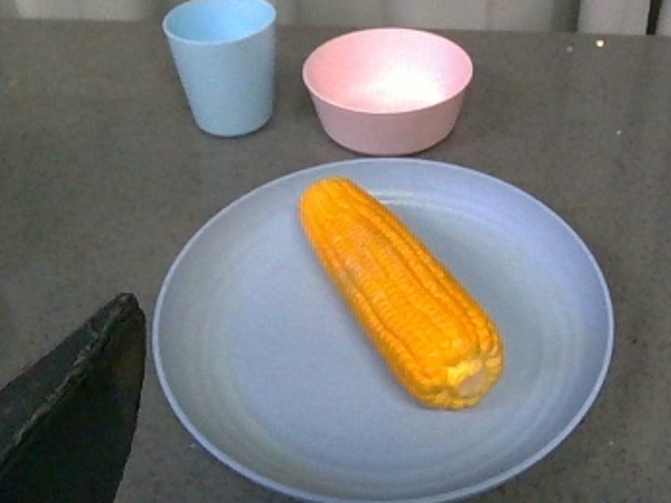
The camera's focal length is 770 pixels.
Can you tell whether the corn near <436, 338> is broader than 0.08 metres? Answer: No.
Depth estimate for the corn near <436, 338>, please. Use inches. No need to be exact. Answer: It's about 13 inches away.
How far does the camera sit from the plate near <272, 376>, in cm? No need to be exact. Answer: The depth is 37 centimetres.
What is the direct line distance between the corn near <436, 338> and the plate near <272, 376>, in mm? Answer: Straight line: 91 millimetres.
